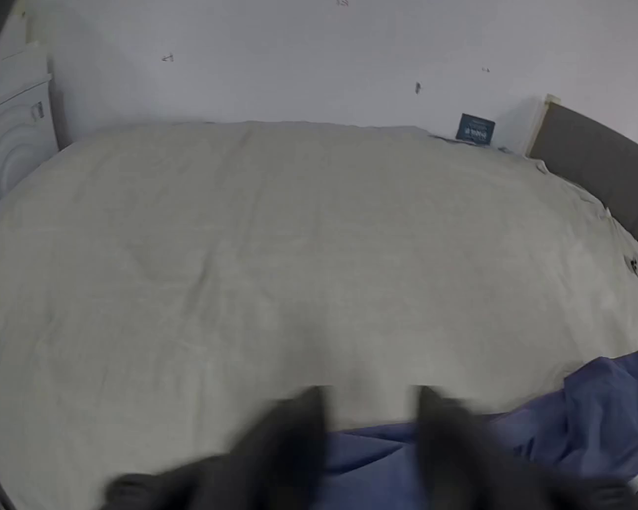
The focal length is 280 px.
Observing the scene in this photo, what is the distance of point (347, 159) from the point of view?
0.642m

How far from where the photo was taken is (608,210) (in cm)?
55.4

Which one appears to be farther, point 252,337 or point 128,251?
point 128,251

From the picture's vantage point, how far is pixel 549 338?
275mm

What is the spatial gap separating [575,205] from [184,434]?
1015mm

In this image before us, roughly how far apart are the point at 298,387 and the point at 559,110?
1332 millimetres

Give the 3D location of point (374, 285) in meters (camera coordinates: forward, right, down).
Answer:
(0.336, 0.068, 0.038)

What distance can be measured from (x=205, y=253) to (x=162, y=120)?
38.34 inches

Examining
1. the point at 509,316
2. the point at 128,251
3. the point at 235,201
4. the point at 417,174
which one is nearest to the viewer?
the point at 509,316

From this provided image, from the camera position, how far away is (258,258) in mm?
360

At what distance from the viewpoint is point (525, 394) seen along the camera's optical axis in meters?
0.222

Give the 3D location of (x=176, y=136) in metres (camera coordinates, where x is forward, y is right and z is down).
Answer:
(0.770, -0.457, -0.365)

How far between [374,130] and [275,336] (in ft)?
2.799

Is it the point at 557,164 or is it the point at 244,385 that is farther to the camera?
the point at 557,164

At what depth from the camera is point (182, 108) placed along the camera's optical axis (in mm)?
959

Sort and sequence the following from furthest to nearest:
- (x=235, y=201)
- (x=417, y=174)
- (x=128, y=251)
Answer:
1. (x=417, y=174)
2. (x=235, y=201)
3. (x=128, y=251)

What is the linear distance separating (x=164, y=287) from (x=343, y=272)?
22.6 centimetres

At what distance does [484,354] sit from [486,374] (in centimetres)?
2.5

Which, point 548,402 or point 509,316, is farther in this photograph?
point 509,316

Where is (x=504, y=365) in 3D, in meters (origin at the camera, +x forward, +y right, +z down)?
(0.251, 0.206, 0.127)

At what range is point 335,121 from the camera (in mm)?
1017

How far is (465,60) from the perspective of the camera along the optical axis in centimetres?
83.0

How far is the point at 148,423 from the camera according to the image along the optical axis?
19.4 cm
